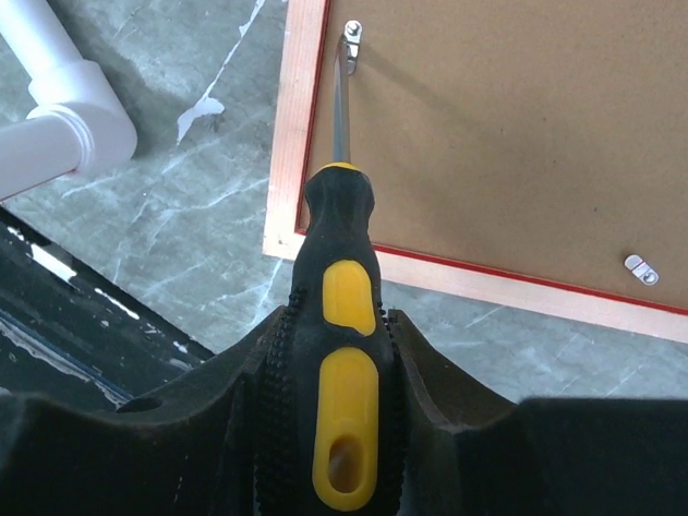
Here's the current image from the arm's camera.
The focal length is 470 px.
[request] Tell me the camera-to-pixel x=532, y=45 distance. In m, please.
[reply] 0.203
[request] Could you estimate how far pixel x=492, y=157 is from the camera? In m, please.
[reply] 0.224
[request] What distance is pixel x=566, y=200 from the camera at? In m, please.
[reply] 0.227
